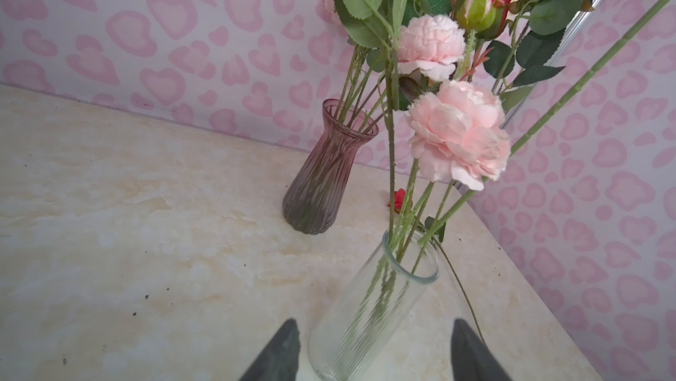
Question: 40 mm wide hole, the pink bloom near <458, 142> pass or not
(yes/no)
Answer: No

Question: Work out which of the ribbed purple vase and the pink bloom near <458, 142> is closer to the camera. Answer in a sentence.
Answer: The ribbed purple vase and the pink bloom near <458, 142> differ in depth, and the closer of them is the pink bloom.

